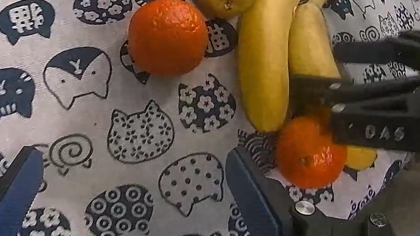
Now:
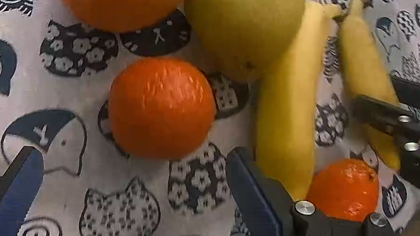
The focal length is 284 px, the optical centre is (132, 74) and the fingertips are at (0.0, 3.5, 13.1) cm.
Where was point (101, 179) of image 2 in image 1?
[124, 101]
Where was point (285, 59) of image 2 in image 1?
[260, 8]
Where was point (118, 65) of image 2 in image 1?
[133, 12]
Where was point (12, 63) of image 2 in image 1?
[51, 16]
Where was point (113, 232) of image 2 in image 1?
[136, 147]
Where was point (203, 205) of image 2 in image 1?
[210, 125]
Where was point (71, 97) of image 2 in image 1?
[98, 39]
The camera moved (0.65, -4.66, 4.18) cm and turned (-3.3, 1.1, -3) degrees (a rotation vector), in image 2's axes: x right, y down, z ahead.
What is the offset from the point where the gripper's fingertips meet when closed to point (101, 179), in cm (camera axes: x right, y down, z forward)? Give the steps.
Match in image 1: (124, 101)
Lens distortion: small
Without the rotation = (124, 101) rotated by (3.3, -1.1, 3) degrees = (118, 84)
Parallax in y = 84 - 179 = -95 px
Pixels from centre = 84 - 74 = 10 px
Depth = (focal length * move down - pixels from centre * move ahead) / parallax = (284 * (-4.66) - 10 * 4.18) / (-95) = (-1323.44 - 41.8) / (-95) = -1365.24 / (-95) = 14.4 cm
Right of the camera ≈ -1.7 cm
Down from the camera ≈ 5.6 cm
From the fingertips = (right, down, depth) - fingertips = (-1.7, 5.6, 14.4) - (0.0, 3.5, 13.1) = (-1.7, 2.1, 1.3) cm
Between the fingers? no
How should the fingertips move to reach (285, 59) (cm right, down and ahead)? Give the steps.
Match in image 1: (260, 8)
Lens distortion: too large to triangulate
Estimated depth ≈ 13.6 cm
Right of the camera ≈ 8.2 cm
Down from the camera ≈ -0.8 cm
From the fingertips = (right, down, depth) - fingertips = (8.2, -0.8, 13.6) - (0.0, 3.5, 13.1) = (8.2, -4.3, 0.5) cm
Between the fingers? no
